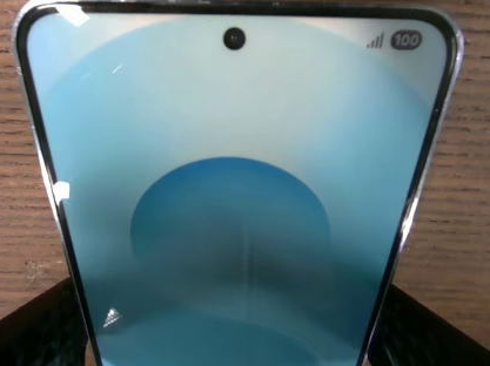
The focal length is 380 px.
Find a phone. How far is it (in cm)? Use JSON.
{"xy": [236, 116], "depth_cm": 6.3}
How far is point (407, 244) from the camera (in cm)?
9.2
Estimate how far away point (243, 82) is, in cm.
6.0
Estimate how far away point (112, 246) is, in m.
0.08
